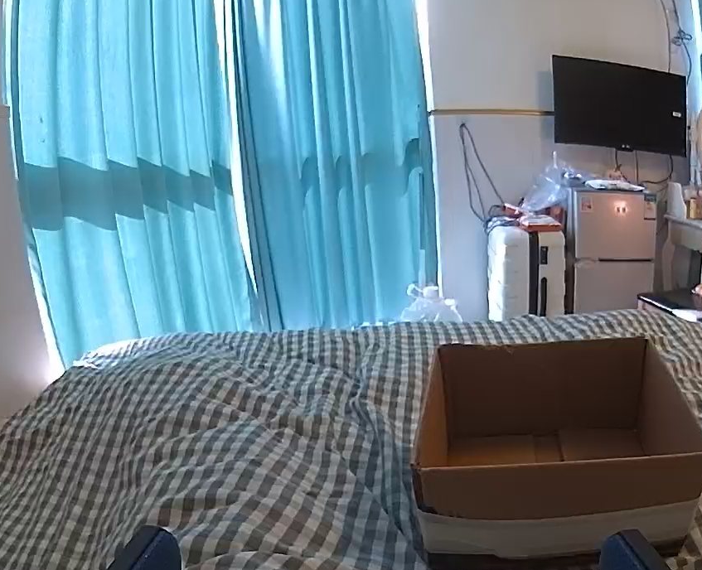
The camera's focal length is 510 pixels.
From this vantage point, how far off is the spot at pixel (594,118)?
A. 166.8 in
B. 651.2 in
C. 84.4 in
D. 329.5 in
C. 84.4 in

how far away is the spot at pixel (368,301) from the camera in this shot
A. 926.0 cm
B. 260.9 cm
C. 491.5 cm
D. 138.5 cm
B. 260.9 cm

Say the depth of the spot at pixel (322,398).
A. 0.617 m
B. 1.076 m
A. 0.617 m

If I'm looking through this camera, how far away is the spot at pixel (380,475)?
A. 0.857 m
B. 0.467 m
B. 0.467 m

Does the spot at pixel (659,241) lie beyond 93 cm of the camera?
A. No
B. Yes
B. Yes

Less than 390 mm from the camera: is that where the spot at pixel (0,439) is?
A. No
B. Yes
A. No

